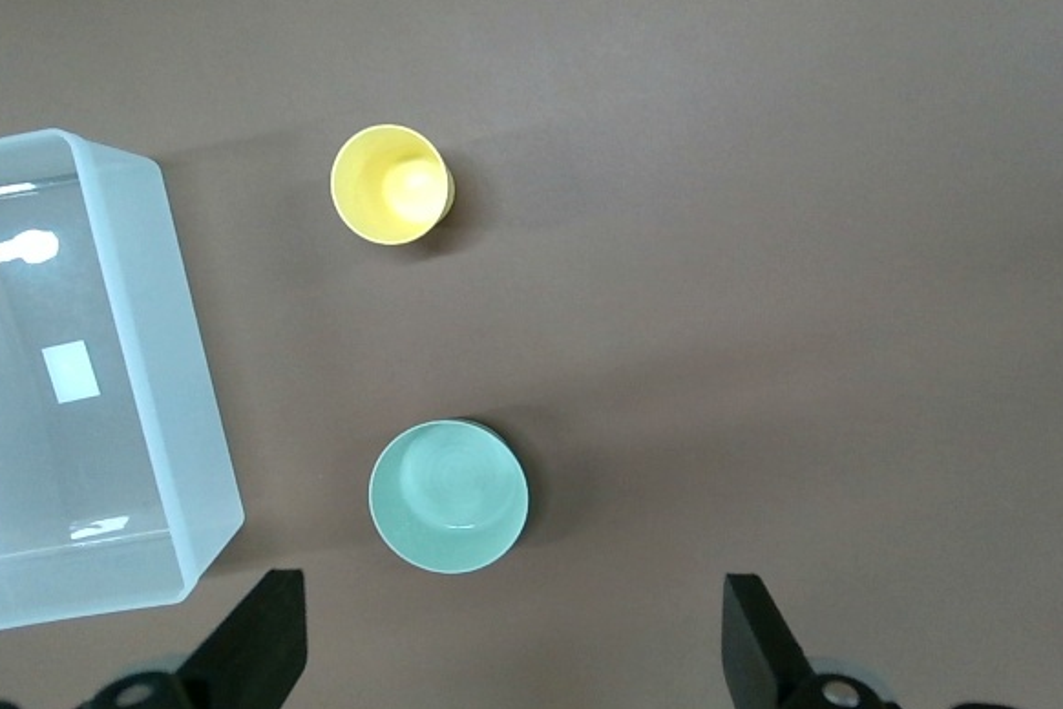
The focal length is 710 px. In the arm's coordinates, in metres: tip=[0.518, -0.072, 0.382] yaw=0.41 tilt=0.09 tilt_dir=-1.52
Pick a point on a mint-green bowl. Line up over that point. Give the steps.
Mint-green bowl: pixel (450, 490)
Where the gripper would land: (565, 309)
Error right in the picture ≈ -0.095 m
Error up in the picture ≈ -0.145 m
Picture right, in the arm's axes = (cos(yaw), sin(yaw)) = (cos(0.41), sin(0.41)) = (0.917, 0.399)
Picture up, in the arm's axes = (-sin(yaw), cos(yaw)) = (-0.399, 0.917)
Move = error right × picture right + error up × picture up = -0.095 × (0.917, 0.399) + (-0.145) × (-0.399, 0.917) = (-0.029, -0.171) m
New position = tip + move = (0.518, -0.072) + (-0.029, -0.171) = (0.489, -0.243) m
Distance to move = √((-0.029)² + (-0.171)²) = 0.173 m
Lined up to begin with (within 0.02 m)? 0.173 ≥ 0.02, so no
